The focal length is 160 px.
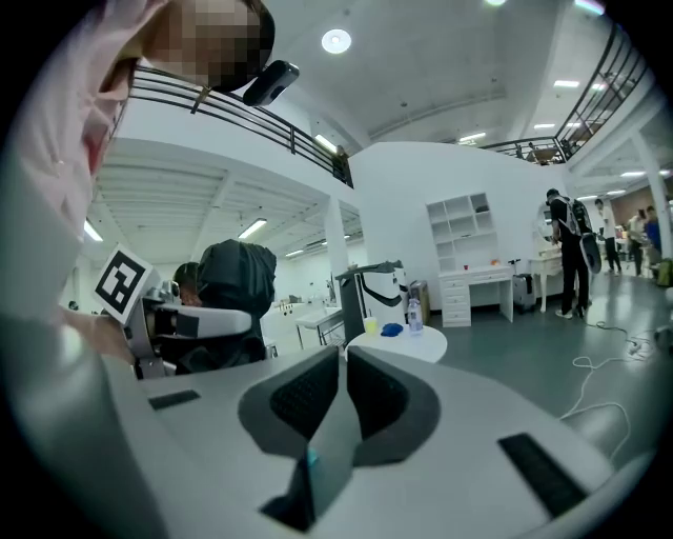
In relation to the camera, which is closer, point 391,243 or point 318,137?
point 391,243

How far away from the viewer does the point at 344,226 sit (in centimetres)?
501.2

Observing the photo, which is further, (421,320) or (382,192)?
(382,192)

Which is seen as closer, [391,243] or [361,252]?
[391,243]

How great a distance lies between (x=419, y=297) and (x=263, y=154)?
2.746 m

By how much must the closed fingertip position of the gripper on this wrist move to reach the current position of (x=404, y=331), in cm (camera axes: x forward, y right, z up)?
(70.9, 36.9, -30.5)

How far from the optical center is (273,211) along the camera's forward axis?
3.140 m

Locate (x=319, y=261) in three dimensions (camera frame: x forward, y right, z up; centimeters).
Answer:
(632.9, -82.1, 21.8)

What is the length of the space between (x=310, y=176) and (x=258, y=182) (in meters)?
0.817

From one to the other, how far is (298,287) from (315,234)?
2832 millimetres

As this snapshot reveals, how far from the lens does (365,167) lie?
307.0cm

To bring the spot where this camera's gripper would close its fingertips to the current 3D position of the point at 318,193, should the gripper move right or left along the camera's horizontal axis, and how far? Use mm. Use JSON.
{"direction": "left", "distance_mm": 336}

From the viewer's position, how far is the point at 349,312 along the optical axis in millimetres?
1855

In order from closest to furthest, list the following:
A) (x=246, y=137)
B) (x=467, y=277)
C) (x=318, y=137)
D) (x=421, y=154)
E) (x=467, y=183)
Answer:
1. (x=246, y=137)
2. (x=467, y=277)
3. (x=467, y=183)
4. (x=421, y=154)
5. (x=318, y=137)

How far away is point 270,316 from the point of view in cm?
387.4

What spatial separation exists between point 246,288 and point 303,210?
11.775 feet

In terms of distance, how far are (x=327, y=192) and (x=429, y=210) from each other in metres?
1.713

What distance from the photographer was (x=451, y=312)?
1.870m

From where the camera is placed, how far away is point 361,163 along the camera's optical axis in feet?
10.245

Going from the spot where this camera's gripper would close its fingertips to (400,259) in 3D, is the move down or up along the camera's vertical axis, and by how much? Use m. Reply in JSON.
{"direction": "up", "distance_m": 0.191}

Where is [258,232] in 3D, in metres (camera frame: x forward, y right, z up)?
(4.140, -2.298, 0.986)

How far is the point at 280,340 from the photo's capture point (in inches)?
135.11

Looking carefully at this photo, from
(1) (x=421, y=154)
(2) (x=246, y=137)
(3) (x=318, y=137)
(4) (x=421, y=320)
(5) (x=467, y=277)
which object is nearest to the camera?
(4) (x=421, y=320)

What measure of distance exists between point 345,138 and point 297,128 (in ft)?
8.776

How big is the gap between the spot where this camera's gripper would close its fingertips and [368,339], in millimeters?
812

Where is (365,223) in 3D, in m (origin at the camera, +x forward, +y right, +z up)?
(3.190, 0.534, 0.896)

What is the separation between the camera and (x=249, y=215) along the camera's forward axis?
9.889 feet
